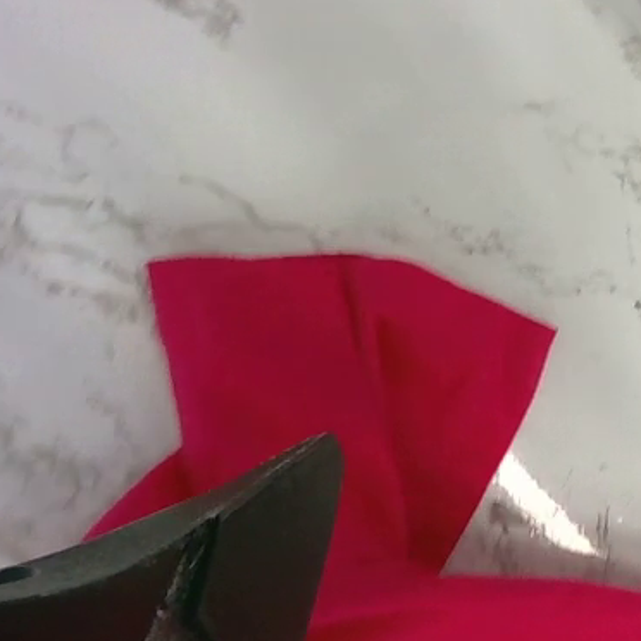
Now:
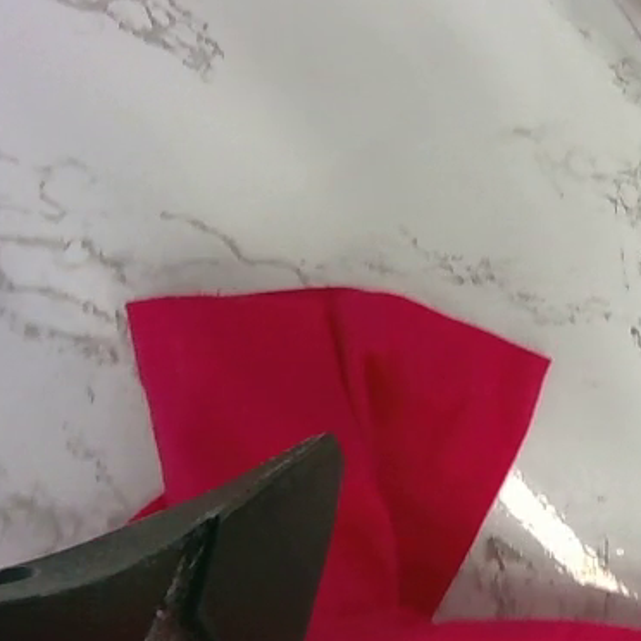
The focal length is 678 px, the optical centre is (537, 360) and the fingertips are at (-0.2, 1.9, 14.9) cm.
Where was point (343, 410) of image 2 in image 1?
[355, 376]
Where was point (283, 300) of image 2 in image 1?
[297, 265]
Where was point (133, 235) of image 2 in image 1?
[152, 197]
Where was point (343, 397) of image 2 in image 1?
[355, 360]
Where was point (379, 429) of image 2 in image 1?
[389, 393]
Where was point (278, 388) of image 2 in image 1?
[292, 350]
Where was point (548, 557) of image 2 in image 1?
[550, 522]
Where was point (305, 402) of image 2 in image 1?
[319, 364]
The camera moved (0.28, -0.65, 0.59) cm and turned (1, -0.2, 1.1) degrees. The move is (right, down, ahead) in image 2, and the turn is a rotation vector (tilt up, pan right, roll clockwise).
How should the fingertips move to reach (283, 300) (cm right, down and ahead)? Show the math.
In image 1: (297, 265)
Lens distortion: small
Corrected for the turn = (297, 265) rotated by (-1, 0.2, -1.1) degrees = (299, 282)
Parallax in y = 282 − 300 = -18 px
Pixels from centre = 282 − 360 = -78 px
Depth = (focal length × move down − pixels from centre × move ahead) / parallax = (678 × (-0.65) − (-78) × 0.59) / (-18) = (-440.7 − (-46.02)) / (-18) = -394.68 / (-18) = 21.9 cm
Right of the camera = (x − centre x) × depth / focal length = (283 − 537) × 21.9 / 678 = -8.2 cm
Down from the camera = (y − centre y) × depth / focal length = (300 − 360) × 21.9 / 678 = -1.9 cm
From the fingertips = (right, down, depth) − fingertips = (-8.2, -1.9, 21.9) − (-0.2, 1.9, 14.9) = (-8.0, -3.8, 7.0) cm
Between the fingers? no
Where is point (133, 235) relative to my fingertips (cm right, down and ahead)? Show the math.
In image 1: (152, 197)
Lens distortion: small
Corrected for the turn = (152, 197) rotated by (-1, 0.2, -1.1) degrees = (154, 217)
Parallax in x = 154 − 133 = 21 px
Pixels from centre = 154 − 537 = -383 px
Depth = (focal length × move right − pixels from centre × move ahead) / parallax = (678 × 0.28 − (-383) × 0.59) / 21 = (189.84 − (-225.97)) / 21 = 415.81 / 21 = 19.8 cm
Right of the camera = (x − centre x) × depth / focal length = (133 − 537) × 19.8 / 678 = -11.8 cm
Down from the camera = (y − centre y) × depth / focal length = (235 − 360) × 19.8 / 678 = -3.7 cm
From the fingertips = (right, down, depth) − fingertips = (-11.8, -3.7, 19.8) − (-0.2, 1.9, 14.9) = (-11.6, -5.6, 4.9) cm
Between the fingers? no
